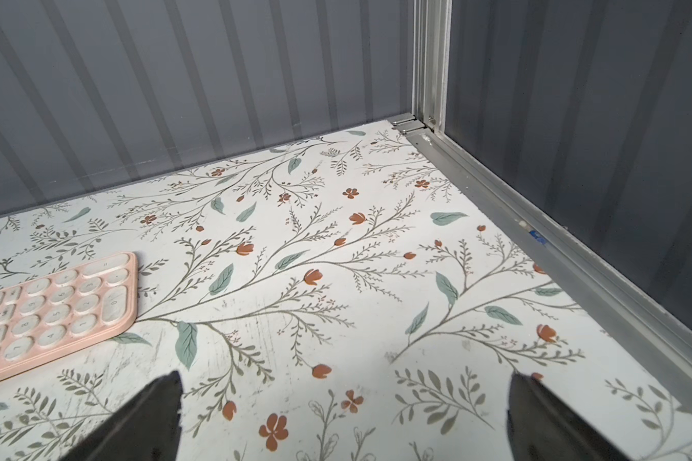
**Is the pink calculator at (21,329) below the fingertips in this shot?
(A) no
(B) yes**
A

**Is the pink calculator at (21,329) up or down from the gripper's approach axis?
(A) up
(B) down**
B

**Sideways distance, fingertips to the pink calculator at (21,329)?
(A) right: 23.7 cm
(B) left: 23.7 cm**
B

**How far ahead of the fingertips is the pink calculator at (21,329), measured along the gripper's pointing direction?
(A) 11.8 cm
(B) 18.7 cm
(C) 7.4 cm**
A

